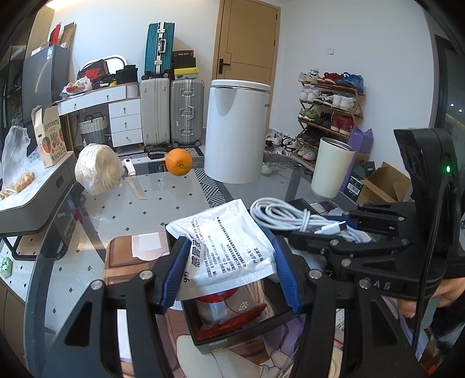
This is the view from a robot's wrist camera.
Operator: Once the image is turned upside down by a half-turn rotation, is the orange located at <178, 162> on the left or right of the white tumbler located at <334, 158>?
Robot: right
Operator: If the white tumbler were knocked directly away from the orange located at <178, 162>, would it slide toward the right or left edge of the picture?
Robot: right
